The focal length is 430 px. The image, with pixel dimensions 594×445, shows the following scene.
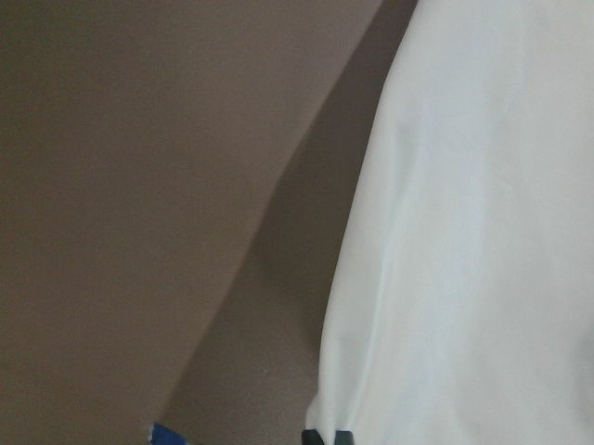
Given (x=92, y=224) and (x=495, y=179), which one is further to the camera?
(x=495, y=179)

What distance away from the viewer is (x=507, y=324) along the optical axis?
0.231 meters

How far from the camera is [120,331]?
0.687ft

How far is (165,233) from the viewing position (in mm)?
211

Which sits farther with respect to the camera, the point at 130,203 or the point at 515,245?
the point at 515,245

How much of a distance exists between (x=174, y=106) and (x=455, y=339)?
185 millimetres

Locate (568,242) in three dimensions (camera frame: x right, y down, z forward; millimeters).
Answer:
(148, 10, 235)

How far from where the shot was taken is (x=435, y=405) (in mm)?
221

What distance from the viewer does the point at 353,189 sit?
22.4cm

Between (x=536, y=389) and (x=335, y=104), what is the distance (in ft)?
0.617

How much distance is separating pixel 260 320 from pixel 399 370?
0.240ft

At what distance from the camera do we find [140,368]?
211mm

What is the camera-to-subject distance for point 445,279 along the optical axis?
0.732 ft

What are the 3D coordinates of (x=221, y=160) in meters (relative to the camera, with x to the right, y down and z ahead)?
(-0.038, -0.032, 0.214)

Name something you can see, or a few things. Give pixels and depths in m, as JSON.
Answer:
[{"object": "cloth", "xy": [464, 233], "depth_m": 0.225}]

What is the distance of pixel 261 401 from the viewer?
219 millimetres

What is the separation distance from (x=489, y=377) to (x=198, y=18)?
0.237 metres
